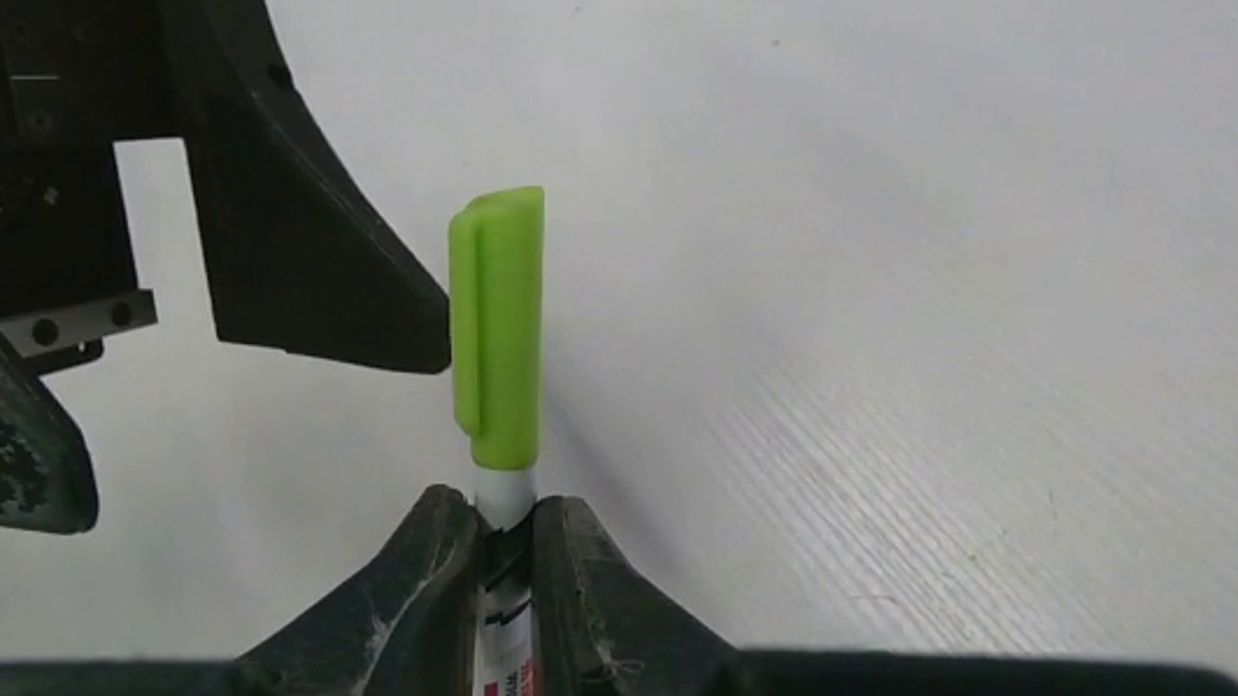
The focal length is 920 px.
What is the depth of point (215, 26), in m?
0.197
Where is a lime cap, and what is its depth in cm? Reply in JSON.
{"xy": [499, 229], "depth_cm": 12.7}
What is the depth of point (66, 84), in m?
0.192
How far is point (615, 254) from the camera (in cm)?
35.9
